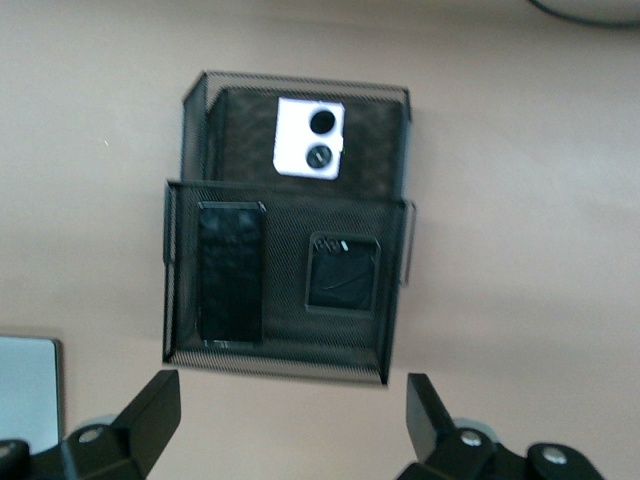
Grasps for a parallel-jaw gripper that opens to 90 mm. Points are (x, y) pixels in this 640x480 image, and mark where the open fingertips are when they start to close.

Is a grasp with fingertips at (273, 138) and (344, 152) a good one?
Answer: Yes

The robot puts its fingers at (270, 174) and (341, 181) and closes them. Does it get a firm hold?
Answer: No

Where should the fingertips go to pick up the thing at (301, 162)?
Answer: [[274, 137], [345, 145]]

